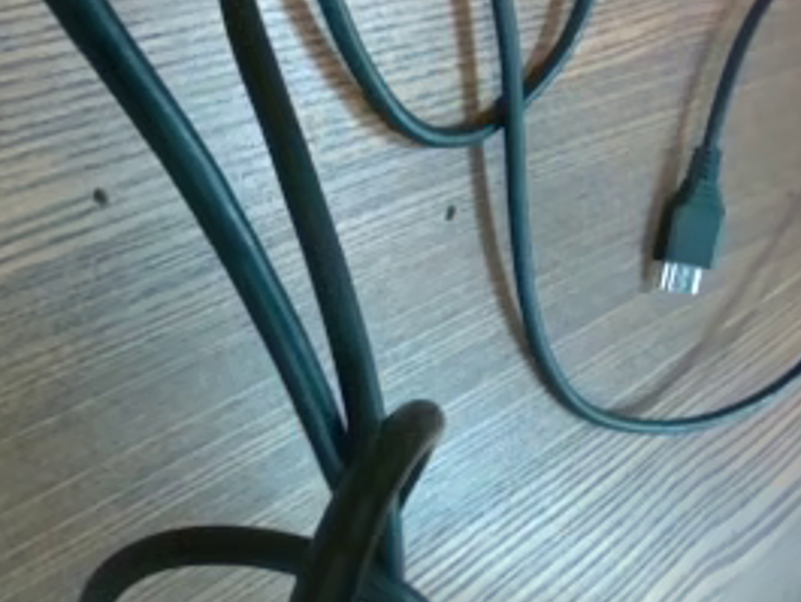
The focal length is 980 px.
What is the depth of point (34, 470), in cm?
20.4
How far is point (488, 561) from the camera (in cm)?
32.7
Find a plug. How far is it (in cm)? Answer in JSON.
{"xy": [696, 210], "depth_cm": 34.6}
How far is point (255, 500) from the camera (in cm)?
24.9
